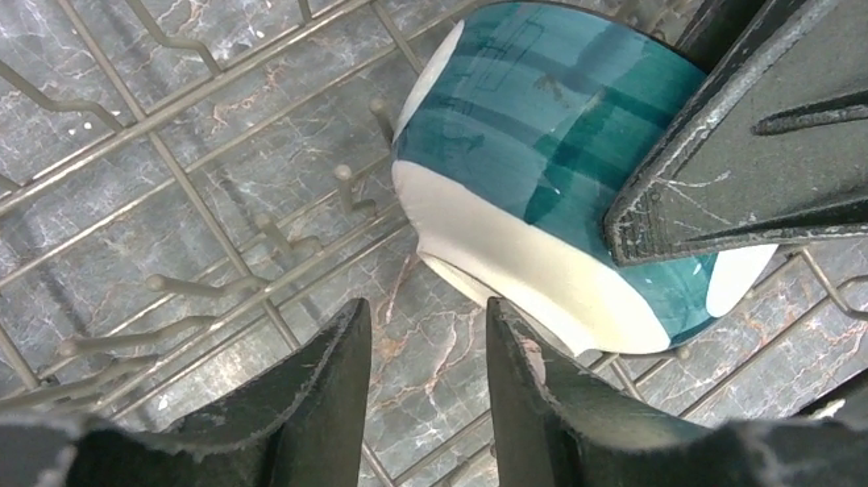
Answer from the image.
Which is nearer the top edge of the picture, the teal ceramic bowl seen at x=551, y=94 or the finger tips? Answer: The teal ceramic bowl seen at x=551, y=94 is nearer the top of the picture than the finger tips.
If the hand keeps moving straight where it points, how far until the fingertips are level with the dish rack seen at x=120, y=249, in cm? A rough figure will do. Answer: 8 centimetres ahead.
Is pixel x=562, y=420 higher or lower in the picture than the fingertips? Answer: Pixel x=562, y=420 is lower in the picture.
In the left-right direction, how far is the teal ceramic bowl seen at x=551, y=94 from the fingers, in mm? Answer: About 28 millimetres right, I think.
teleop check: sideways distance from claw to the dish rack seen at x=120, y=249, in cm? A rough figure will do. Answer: Around 14 centimetres left.
